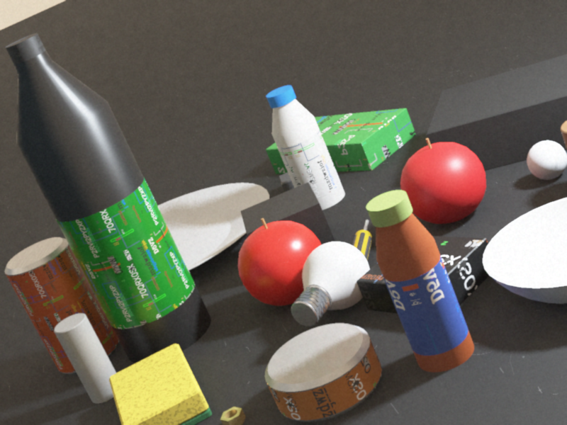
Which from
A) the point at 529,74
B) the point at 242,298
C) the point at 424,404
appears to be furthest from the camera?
the point at 529,74

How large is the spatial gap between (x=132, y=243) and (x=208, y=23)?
183.1 cm

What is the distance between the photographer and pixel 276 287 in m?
0.890

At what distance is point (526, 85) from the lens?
1.047 meters

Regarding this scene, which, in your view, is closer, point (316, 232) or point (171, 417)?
point (171, 417)

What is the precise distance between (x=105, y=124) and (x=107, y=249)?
0.111 m

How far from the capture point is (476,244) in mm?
820

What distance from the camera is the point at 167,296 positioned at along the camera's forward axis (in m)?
0.911

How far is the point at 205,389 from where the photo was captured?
0.843m

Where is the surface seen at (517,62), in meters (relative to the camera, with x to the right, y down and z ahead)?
(0.309, -0.198, 1.317)

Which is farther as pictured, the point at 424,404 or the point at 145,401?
the point at 145,401

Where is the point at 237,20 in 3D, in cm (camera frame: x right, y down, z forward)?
(-11.4, -48.0, 249.9)

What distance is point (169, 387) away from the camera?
2.664ft

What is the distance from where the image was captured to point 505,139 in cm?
101.2

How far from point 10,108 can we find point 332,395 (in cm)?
211.5

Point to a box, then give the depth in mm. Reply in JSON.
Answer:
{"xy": [358, 139], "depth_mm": 1165}

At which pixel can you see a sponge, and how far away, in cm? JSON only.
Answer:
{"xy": [159, 392], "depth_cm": 81.2}

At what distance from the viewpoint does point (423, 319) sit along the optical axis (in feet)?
2.338

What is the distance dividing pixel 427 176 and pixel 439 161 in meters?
0.018
